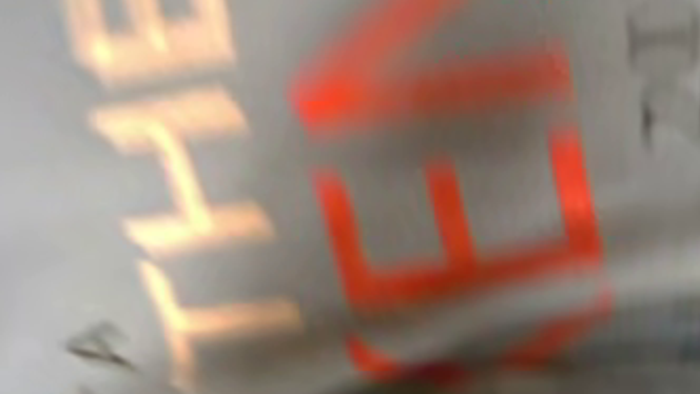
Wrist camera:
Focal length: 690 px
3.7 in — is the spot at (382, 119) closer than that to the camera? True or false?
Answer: False.
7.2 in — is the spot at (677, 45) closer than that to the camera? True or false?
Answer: True.
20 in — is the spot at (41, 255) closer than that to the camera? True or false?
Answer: True.
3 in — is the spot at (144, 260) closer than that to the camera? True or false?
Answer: False.
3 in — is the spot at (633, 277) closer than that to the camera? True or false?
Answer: False.
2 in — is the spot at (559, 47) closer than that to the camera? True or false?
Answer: False.
